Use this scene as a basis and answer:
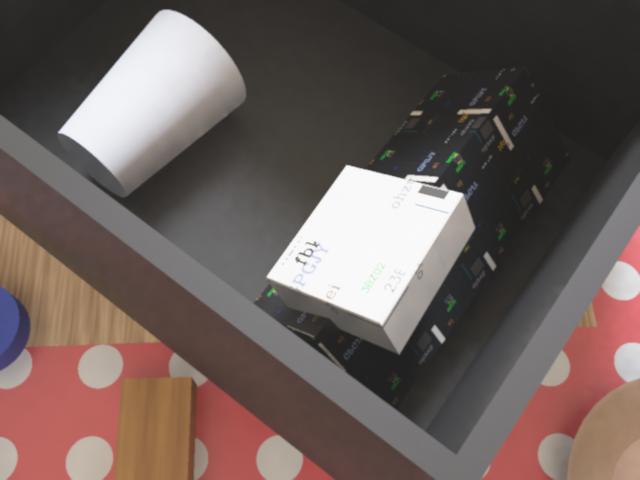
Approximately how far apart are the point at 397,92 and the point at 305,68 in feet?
0.235

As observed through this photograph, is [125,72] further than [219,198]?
No

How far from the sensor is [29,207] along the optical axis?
12.83 inches

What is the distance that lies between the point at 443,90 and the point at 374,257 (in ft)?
0.531

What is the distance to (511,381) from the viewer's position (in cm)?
21.2

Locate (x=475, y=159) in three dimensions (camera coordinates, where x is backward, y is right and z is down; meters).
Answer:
(-0.389, 0.088, -0.045)

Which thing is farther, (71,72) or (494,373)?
(71,72)

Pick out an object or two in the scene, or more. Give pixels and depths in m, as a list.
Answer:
- box (374, 255): 0.330 m

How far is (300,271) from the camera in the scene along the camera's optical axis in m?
0.342

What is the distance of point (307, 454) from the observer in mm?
395

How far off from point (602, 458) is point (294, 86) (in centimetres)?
32.4

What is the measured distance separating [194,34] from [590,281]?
0.302 m

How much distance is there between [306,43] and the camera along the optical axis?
0.530 m

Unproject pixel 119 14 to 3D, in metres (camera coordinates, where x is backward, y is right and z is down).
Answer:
(-0.537, -0.156, -0.175)

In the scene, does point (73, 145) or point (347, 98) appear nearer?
point (73, 145)

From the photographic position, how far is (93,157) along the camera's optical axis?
0.418m

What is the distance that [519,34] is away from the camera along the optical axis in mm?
455

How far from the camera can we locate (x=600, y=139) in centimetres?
48.2
